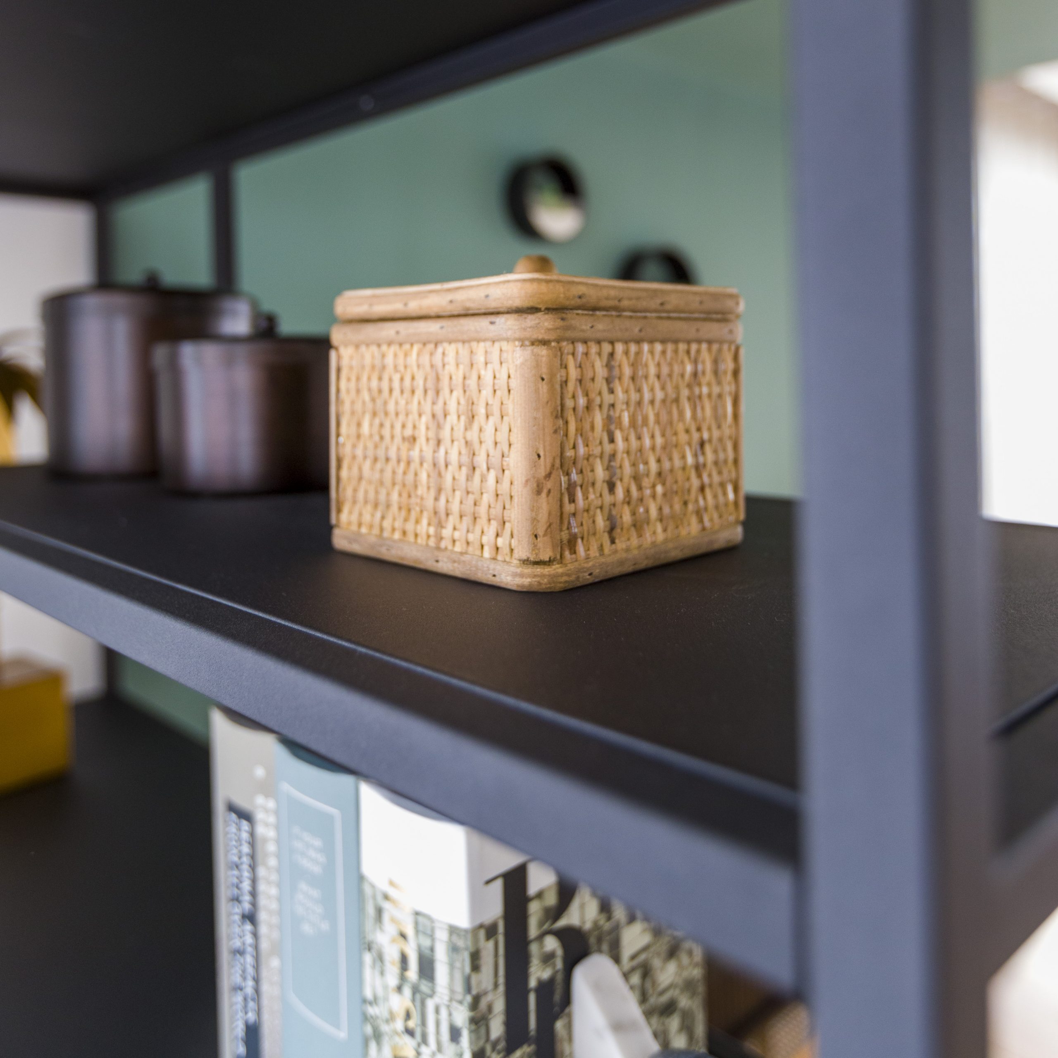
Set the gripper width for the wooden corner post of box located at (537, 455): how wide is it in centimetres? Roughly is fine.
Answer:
2
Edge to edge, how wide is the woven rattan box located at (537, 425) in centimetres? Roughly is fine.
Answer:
16
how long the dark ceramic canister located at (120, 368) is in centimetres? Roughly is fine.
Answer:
15
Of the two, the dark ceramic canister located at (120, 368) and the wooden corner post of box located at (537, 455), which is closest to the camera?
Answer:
wooden corner post of box
